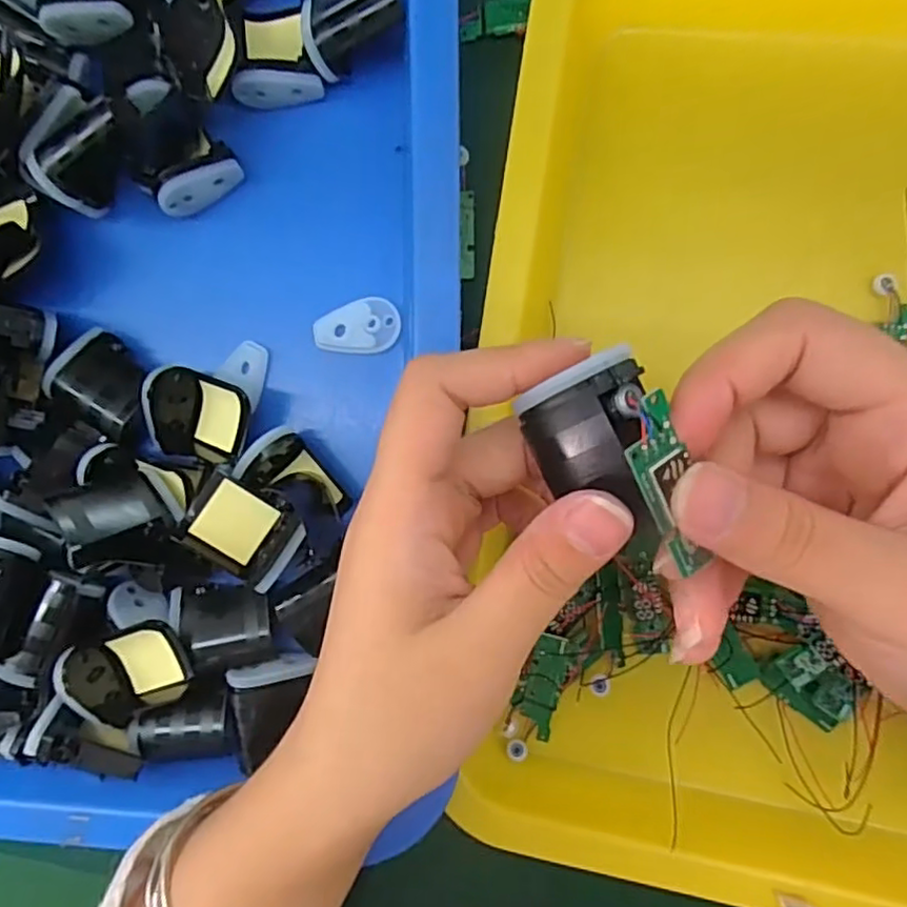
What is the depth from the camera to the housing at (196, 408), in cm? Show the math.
Edge pixels: (143, 412), (251, 412)
True span parallel to the image plane ~ 4.4 cm
Apparent span = 251 - 143 = 108 px
Focal length ~ 660 px
Depth = focal length * true span / apparent span = 660 * 4.4 / 108 = 26.9 cm
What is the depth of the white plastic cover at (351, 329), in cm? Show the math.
Edge pixels: (312, 332), (401, 321)
True span parallel to the image plane ~ 3.6 cm
Apparent span = sqrt((401 - 312)**2 + (332 - 321)**2) = 90 px
Depth = focal length * true span / apparent span = 660 * 3.6 / 90 = 26.4 cm
